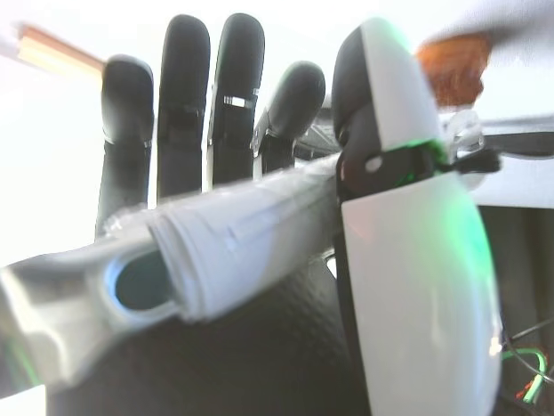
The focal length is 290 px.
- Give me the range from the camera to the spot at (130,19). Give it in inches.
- 7.3 in
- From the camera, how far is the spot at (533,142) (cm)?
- 20.2 cm
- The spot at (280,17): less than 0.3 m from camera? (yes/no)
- yes
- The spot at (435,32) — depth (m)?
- 0.149 m
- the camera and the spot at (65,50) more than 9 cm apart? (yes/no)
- yes
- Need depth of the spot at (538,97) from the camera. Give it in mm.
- 183 mm
